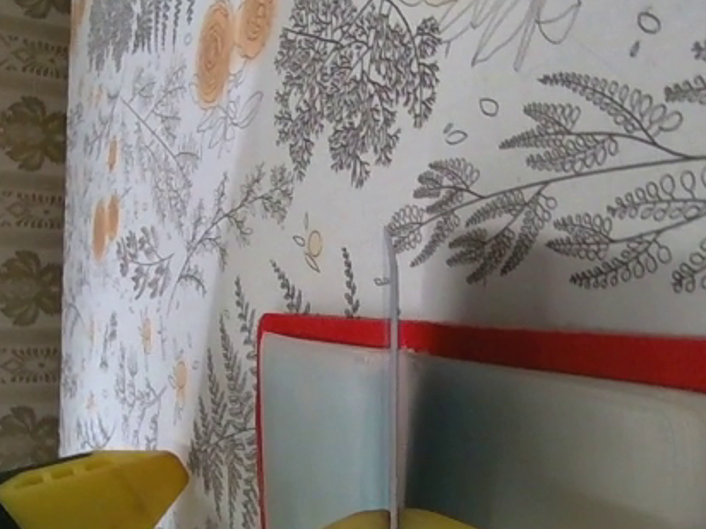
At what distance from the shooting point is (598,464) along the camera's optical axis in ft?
0.299

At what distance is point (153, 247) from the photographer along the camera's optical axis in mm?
326

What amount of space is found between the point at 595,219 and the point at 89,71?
46.1 cm

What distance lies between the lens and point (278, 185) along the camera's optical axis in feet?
0.676

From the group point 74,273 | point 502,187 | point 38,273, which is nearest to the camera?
point 502,187

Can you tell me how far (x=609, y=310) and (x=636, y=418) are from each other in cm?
2.0

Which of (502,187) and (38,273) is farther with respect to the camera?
(38,273)

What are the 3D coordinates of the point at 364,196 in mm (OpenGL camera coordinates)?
(3, 17, -163)

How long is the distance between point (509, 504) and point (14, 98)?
642 millimetres

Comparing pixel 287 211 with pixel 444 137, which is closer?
pixel 444 137

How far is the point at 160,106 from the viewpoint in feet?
1.069

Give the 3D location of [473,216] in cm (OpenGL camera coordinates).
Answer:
(2.3, 0.9, -12.9)

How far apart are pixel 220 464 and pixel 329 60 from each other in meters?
0.144

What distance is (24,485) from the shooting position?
0.241 metres

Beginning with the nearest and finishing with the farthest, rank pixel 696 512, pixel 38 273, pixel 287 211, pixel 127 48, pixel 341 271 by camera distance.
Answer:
pixel 696 512 < pixel 341 271 < pixel 287 211 < pixel 127 48 < pixel 38 273

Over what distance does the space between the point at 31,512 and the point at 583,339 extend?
0.213 meters

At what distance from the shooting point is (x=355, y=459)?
13.9 cm

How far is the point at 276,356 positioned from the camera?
0.578 feet

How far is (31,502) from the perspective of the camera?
23.4 centimetres

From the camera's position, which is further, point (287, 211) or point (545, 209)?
point (287, 211)

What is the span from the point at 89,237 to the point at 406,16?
0.369m

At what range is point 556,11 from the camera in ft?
0.372

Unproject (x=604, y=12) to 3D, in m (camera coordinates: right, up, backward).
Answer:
(0.040, 0.040, -0.104)
